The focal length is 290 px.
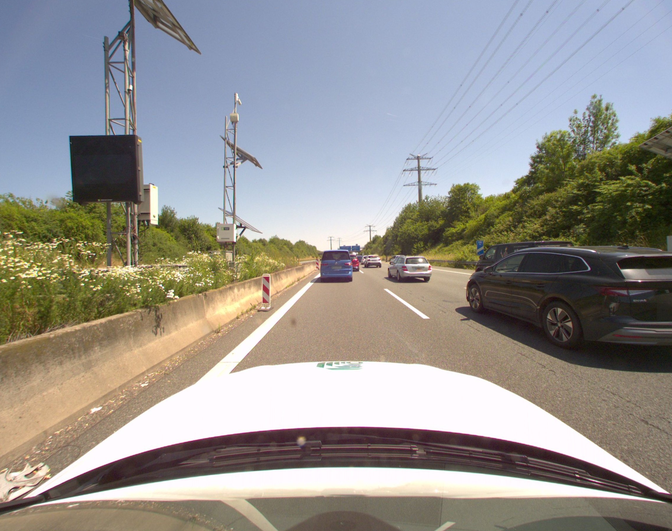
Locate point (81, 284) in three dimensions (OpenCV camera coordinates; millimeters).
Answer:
(-3078, 219, 3457)

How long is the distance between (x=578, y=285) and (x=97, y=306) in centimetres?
654

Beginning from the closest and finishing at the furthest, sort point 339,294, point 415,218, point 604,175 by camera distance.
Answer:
1. point 339,294
2. point 604,175
3. point 415,218

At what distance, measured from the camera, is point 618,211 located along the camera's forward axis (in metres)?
17.5

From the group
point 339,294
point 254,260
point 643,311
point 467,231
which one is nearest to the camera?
point 643,311

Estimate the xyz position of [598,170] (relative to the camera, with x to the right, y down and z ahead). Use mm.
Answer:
(18922, -6804, 20325)

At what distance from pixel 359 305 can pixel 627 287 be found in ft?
19.4

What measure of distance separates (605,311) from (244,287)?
765cm

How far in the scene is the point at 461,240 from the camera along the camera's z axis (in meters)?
41.7

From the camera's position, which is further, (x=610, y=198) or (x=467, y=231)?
(x=467, y=231)

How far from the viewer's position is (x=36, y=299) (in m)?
3.28

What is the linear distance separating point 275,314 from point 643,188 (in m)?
22.5

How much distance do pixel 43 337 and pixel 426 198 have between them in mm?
69540

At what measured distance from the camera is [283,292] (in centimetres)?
1197

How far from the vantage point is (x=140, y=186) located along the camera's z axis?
4.83m

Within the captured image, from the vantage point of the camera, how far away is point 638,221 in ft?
54.0

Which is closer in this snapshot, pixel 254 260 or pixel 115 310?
pixel 115 310

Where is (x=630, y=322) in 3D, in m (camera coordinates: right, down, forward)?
(3.75, 0.71, 3.67)

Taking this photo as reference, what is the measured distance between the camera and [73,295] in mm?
3294

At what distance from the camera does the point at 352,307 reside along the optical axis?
824 cm

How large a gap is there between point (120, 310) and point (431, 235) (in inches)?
2332

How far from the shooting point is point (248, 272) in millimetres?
8812

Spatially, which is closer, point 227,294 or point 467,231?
point 227,294
